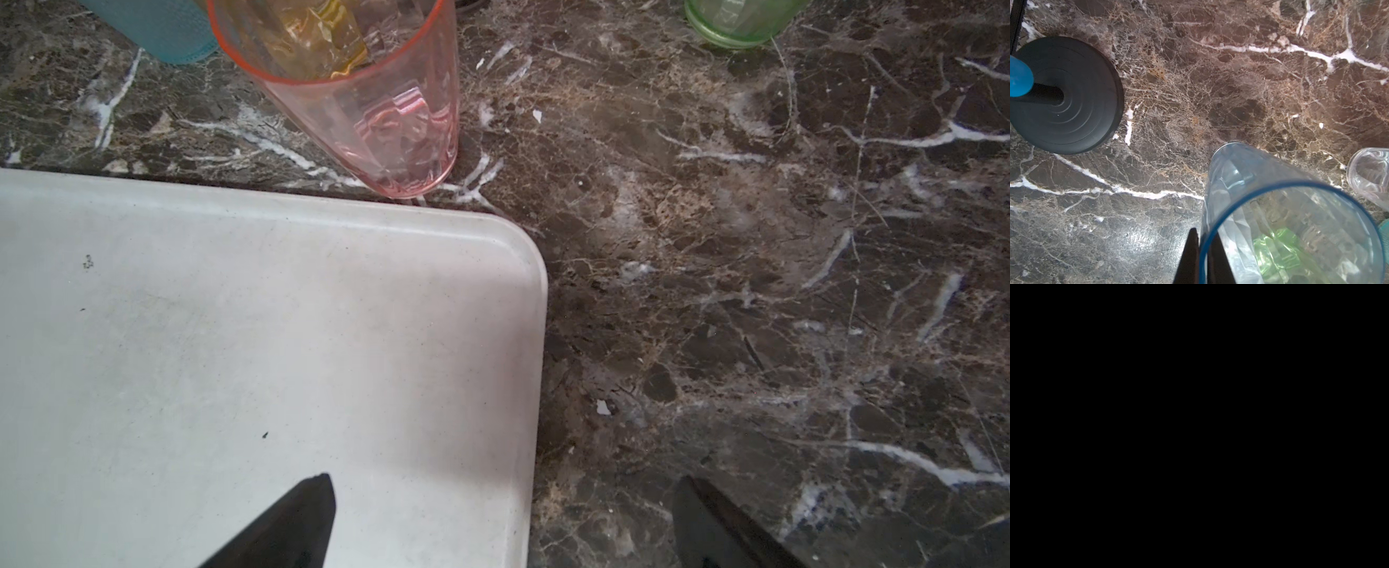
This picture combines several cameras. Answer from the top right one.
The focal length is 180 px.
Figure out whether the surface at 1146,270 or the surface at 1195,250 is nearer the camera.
the surface at 1195,250

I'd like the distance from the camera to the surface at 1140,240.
around 22.1cm

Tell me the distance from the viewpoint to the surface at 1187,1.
around 19.0cm

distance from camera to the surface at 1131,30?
around 19.0cm

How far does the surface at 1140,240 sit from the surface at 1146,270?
around 3.9cm

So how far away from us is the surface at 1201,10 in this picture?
around 19.2cm

